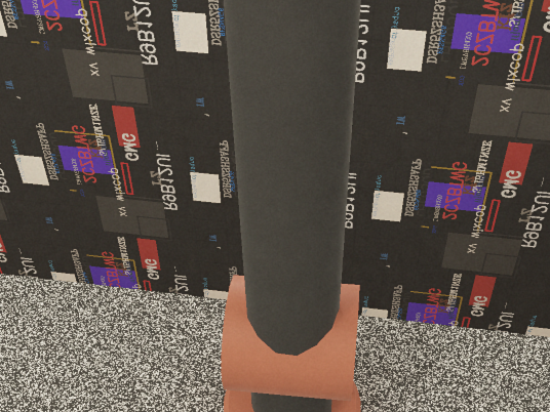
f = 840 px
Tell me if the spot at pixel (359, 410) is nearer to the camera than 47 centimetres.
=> No
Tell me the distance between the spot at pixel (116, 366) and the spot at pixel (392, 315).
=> My estimate is 67.4 centimetres.
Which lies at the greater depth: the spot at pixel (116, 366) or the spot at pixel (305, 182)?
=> The spot at pixel (116, 366) is more distant.
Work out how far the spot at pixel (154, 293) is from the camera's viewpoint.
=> The camera is 79.8 centimetres from the spot at pixel (154, 293).
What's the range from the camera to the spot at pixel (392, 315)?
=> 132.9 centimetres from the camera.
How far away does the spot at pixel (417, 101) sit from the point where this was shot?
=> Somewhere near 103.2 centimetres.
